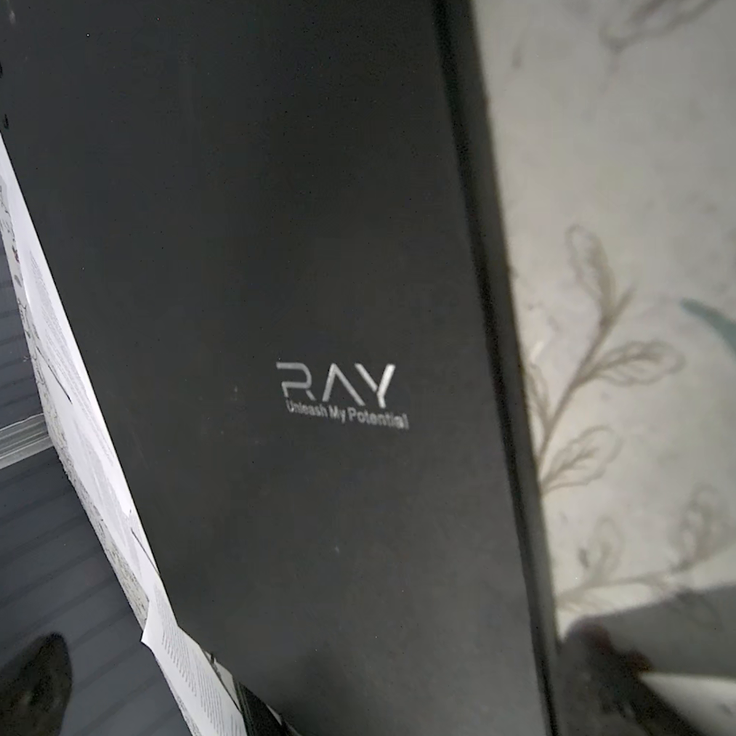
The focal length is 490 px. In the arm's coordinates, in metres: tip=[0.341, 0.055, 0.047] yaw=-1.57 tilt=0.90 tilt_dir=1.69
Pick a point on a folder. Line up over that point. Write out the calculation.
Folder: pixel (285, 298)
Where the gripper would land: (429, 561)
Error right in the image ~ -0.047 m
Error up in the image ~ 0.047 m
Image right, in the arm's axes = (cos(yaw), sin(yaw)) = (cos(-1.57), sin(-1.57)) = (0.001, -1.000)
Image up, in the arm's axes = (-sin(yaw), cos(yaw)) = (1.000, 0.001)
Move = error right * image right + error up * image up = -0.047 * (0.001, -1.000) + 0.047 * (1.000, 0.001) = (0.047, 0.047) m
Goal = tip + move = (0.341, 0.055) + (0.047, 0.047) = (0.388, 0.102) m
Distance to move = sqrt(0.047**2 + 0.047**2) = 0.066 m
Lined up before moving (within 0.02 m)? 0.066 >= 0.02, so no
